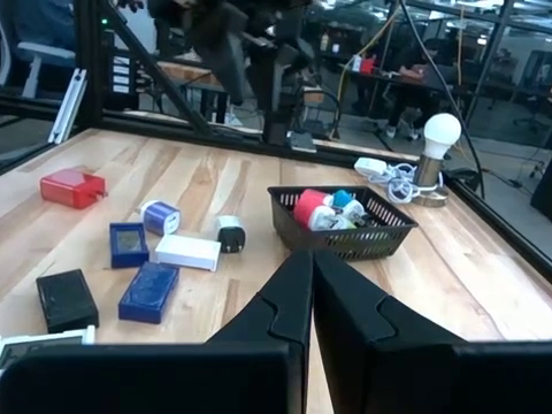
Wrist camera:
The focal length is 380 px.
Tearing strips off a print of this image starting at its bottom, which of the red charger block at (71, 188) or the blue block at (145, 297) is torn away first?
The blue block.
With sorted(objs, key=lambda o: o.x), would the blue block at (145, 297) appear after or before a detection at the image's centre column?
Before.
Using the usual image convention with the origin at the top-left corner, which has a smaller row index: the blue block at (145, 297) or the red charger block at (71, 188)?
The red charger block.
